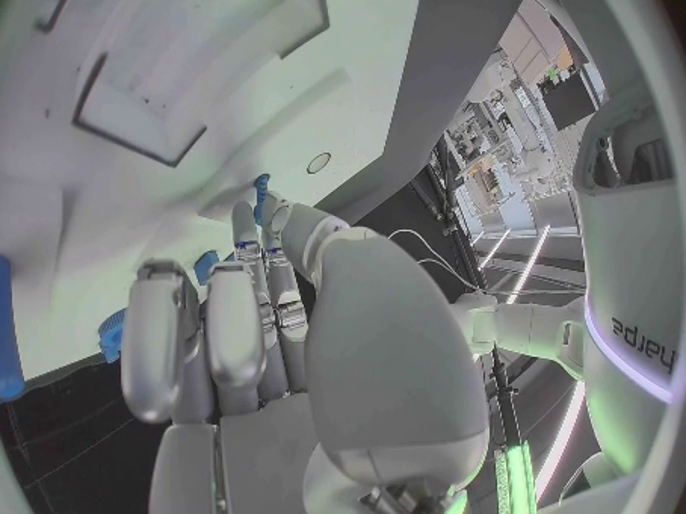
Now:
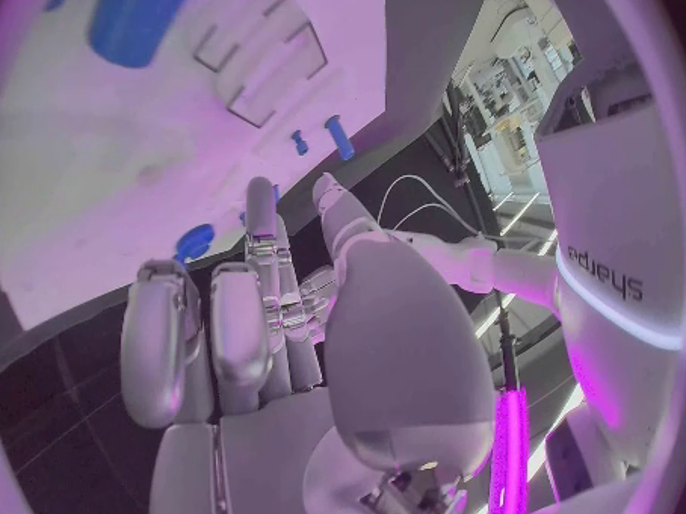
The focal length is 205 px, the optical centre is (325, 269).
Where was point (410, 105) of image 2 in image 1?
[407, 148]
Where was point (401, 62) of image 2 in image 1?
[415, 89]
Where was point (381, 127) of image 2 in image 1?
[374, 175]
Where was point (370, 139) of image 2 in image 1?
[360, 189]
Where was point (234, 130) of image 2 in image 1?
[156, 170]
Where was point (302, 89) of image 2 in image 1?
[282, 100]
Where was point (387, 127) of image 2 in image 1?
[380, 175]
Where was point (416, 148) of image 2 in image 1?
[402, 198]
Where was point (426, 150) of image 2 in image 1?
[413, 199]
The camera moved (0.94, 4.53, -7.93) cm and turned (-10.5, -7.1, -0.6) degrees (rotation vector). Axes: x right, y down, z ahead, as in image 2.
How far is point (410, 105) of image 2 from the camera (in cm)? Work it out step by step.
Same point in image 1: (407, 148)
Lens distortion: too large to triangulate
Estimated depth ≈ 33.0 cm
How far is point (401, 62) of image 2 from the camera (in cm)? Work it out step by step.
Same point in image 1: (415, 89)
Lens distortion: too large to triangulate
Estimated depth ≈ 19.5 cm
